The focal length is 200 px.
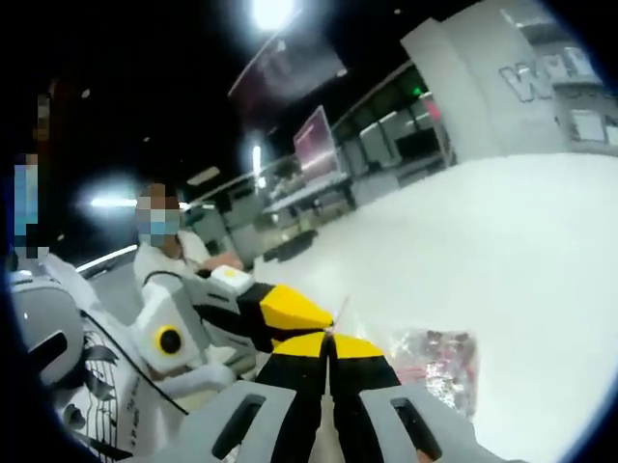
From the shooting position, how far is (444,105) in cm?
206.7

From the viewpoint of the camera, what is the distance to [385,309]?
19.8cm

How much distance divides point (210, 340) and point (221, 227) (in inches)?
154.50

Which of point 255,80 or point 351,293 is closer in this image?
point 351,293

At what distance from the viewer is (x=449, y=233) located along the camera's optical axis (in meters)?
0.28

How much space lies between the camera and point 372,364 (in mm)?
75

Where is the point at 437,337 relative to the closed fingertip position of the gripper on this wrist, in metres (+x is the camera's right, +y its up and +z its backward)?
(0.081, -0.023, -0.002)

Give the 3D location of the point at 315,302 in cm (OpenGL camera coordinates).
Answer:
(-0.8, -8.6, -26.6)

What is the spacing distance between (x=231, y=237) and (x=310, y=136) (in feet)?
11.30

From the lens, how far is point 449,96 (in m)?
1.93

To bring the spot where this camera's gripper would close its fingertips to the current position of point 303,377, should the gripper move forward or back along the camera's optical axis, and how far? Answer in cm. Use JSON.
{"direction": "back", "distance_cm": 6.5}

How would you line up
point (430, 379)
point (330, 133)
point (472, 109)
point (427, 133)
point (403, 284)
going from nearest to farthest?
point (430, 379) < point (403, 284) < point (330, 133) < point (472, 109) < point (427, 133)

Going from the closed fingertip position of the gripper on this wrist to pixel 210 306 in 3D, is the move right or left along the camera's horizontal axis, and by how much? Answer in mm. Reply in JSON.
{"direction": "left", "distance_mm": 100}

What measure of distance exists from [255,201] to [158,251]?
3.51m

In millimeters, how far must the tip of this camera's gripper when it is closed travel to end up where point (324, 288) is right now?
164

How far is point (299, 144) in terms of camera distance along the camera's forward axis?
0.83m

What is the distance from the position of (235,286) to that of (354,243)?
1.050 ft

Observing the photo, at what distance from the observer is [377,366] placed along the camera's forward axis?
0.238 ft

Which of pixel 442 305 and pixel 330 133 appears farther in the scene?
pixel 330 133

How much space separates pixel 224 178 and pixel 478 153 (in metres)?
4.38

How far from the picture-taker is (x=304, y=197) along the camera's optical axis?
0.61 meters

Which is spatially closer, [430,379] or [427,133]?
[430,379]

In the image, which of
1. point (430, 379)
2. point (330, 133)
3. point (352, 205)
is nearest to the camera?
point (430, 379)

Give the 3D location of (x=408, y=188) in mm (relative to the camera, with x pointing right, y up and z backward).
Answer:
(350, 201, -755)

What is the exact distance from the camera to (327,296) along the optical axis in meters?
0.27

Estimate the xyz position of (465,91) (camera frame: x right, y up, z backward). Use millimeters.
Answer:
(1920, 1965, -1663)

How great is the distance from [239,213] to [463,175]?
380.8 cm
